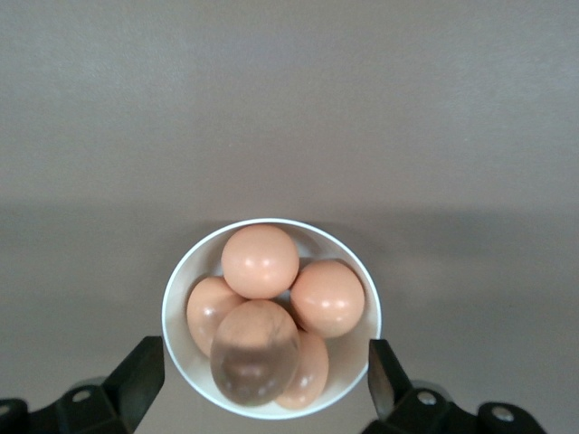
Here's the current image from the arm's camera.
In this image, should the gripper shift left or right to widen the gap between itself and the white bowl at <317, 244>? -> left
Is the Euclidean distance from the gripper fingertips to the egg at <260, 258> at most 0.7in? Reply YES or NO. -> NO
